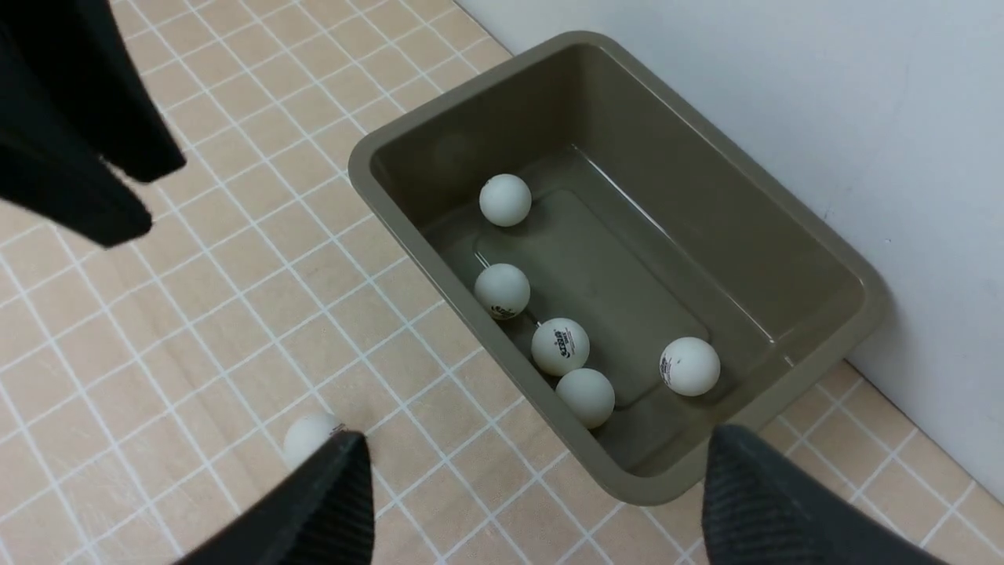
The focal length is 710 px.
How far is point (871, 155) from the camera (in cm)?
41.4
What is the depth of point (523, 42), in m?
0.637
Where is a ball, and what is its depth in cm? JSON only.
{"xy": [688, 362], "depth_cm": 46.9}
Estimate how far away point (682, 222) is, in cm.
54.4
